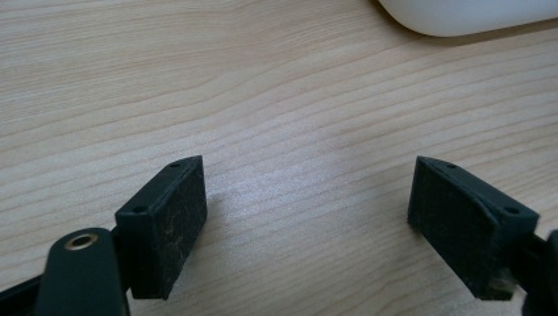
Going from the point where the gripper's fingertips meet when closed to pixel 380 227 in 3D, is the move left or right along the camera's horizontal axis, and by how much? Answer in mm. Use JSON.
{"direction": "right", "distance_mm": 39}

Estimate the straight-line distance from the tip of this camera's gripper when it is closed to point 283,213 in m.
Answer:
0.030

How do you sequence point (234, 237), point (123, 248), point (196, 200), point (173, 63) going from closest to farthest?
1. point (123, 248)
2. point (196, 200)
3. point (234, 237)
4. point (173, 63)

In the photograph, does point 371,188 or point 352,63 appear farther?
point 352,63

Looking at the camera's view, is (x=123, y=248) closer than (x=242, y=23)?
Yes

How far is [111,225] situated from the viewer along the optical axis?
128 mm

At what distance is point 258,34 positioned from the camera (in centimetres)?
18.1

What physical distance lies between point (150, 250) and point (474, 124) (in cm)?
17.6

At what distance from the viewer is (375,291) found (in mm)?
124

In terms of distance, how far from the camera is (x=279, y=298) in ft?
0.396

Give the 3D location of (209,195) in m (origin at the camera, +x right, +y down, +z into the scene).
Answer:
(-0.033, 0.018, 0.138)

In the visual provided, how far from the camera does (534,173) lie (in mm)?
151

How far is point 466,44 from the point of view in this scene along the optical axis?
0.614ft

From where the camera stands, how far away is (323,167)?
14.6 centimetres

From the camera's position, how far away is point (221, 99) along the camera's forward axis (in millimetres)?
160

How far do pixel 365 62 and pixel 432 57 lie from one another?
4.5 centimetres

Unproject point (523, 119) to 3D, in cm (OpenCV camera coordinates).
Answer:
(14.2, -2.3, 16.5)

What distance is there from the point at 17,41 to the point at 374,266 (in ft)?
0.769

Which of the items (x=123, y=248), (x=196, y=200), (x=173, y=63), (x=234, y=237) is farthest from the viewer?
(x=173, y=63)

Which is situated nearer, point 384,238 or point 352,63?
point 384,238

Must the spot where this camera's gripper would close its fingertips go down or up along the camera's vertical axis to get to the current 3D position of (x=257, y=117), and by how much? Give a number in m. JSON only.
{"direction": "up", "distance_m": 0.029}

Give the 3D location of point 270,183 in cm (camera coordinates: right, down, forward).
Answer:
(-0.4, 1.3, 14.1)

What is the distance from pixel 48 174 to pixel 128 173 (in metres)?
0.037

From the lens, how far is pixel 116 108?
0.504ft

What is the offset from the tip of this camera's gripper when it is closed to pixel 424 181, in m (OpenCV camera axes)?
(0.039, 0.000, -0.017)

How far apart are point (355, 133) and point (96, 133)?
5.37 inches

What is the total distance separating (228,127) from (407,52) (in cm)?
12.4
